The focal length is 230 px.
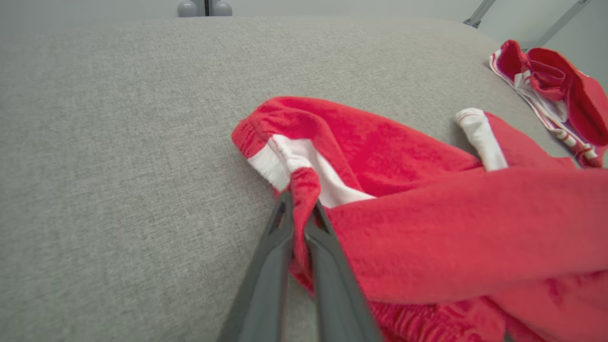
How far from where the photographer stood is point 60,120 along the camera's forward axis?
127 mm

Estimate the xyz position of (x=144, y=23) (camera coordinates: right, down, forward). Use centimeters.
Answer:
(-14.5, -14.4, 20.3)

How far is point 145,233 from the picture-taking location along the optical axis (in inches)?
4.17

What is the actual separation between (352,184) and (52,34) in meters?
0.258

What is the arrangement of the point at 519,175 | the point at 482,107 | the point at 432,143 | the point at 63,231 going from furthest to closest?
the point at 482,107 > the point at 432,143 > the point at 519,175 > the point at 63,231

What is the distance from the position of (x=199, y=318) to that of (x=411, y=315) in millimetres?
91

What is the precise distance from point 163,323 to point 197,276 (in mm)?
21

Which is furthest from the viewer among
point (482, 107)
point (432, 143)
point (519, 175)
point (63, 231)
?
point (482, 107)

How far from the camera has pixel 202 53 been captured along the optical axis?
18.6cm

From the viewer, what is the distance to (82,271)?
0.305 feet

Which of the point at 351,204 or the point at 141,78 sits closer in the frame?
the point at 351,204

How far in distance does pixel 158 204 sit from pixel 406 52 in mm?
298

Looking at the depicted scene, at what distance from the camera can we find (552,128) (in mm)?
262

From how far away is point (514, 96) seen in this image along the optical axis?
284 mm

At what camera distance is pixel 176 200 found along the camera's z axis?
0.383ft

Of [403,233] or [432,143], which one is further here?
[432,143]

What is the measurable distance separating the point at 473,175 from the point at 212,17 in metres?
0.274

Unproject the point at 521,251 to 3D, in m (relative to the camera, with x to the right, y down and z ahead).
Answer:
(0.102, 0.033, 0.105)

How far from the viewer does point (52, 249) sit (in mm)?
94

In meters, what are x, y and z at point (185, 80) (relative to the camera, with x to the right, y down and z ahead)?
(-0.084, -0.073, 0.163)

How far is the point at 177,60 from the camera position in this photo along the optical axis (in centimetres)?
17.5

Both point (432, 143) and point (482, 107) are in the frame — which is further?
point (482, 107)

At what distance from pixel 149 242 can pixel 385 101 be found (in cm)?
19.7
